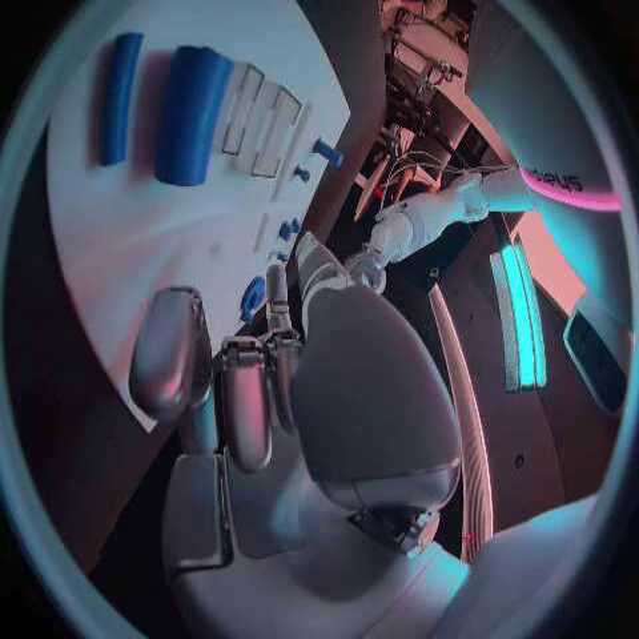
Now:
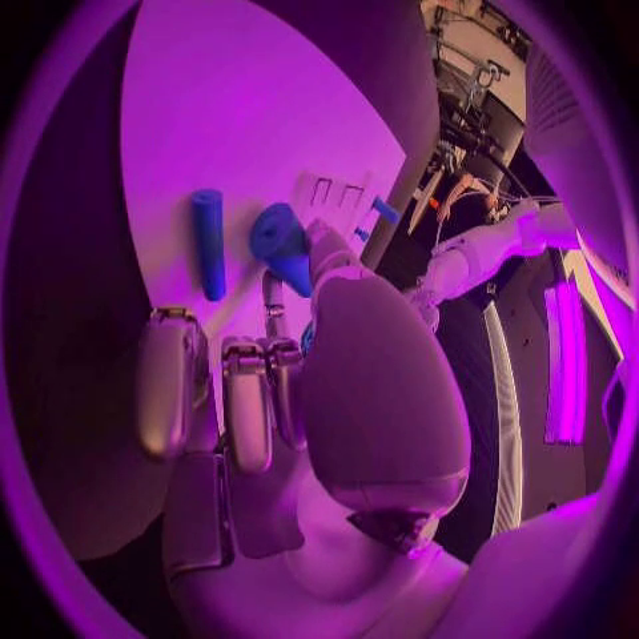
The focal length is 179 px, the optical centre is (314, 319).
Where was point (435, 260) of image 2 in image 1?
[380, 224]
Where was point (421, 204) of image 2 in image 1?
[366, 192]
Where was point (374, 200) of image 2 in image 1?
[317, 141]
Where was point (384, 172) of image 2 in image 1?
[327, 117]
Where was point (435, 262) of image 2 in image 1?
[380, 226]
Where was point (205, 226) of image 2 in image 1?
moved
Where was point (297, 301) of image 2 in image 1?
[229, 237]
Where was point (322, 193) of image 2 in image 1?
[258, 86]
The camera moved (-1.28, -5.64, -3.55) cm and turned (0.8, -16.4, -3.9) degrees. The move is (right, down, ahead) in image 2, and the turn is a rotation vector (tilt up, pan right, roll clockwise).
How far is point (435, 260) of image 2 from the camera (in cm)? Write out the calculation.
In image 1: (380, 224)
Lens distortion: too large to triangulate
Depth by eye ≈ 36.7 cm
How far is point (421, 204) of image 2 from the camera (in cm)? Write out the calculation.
In image 1: (366, 192)
Lens distortion: too large to triangulate
Depth by eye ≈ 133.2 cm
